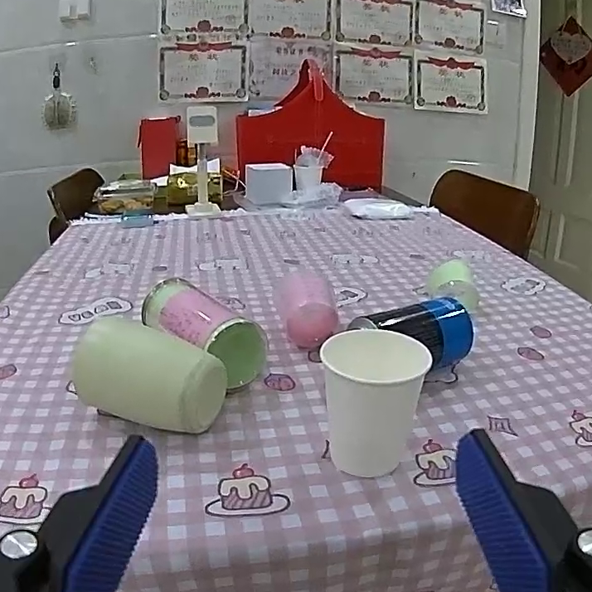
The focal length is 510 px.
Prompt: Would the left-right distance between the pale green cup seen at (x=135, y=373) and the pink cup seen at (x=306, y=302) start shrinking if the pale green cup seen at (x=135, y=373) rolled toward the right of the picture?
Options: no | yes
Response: yes

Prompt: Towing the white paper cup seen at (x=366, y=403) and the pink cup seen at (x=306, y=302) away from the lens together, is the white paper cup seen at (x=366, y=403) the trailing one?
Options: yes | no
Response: yes

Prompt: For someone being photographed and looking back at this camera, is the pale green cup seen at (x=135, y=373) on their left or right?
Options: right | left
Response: right

